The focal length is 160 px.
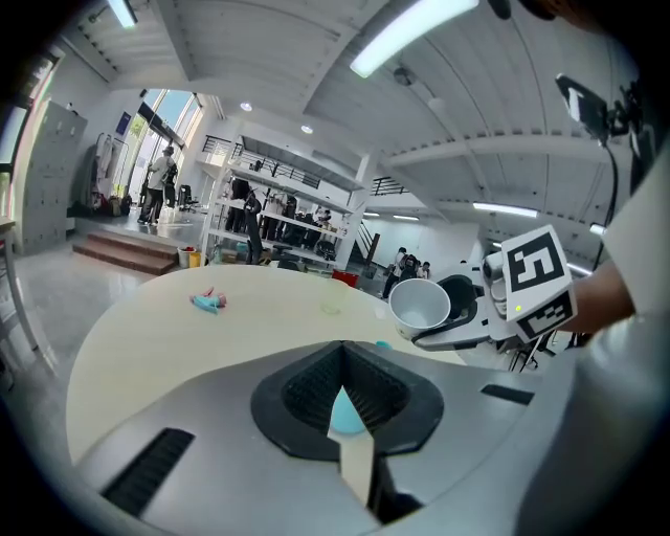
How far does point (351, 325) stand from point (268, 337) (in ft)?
0.845

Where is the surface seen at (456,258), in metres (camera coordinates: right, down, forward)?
(3.502, -0.229, 4.031)

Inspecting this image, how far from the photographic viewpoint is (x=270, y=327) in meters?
0.341

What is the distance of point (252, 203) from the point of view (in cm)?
132.8

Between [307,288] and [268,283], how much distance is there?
0.162 meters

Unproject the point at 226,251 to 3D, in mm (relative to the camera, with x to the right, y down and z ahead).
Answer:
(-1607, -202, 1995)

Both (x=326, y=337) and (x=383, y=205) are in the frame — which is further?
(x=383, y=205)

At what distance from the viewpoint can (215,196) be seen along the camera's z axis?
1403mm

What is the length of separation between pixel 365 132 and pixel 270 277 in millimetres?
2965

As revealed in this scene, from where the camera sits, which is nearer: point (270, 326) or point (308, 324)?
point (270, 326)

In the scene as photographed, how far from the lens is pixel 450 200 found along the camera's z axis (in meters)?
3.436

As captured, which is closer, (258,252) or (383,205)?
(258,252)

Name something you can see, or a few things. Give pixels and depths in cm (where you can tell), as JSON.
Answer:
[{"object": "cup", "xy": [422, 306], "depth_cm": 20.6}, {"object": "container", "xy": [345, 414]}]

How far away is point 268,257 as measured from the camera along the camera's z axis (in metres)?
1.768

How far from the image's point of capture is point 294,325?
0.384 meters

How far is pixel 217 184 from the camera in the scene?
1.382m

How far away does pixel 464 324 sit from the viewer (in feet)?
0.477

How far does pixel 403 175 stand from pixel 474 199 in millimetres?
1771
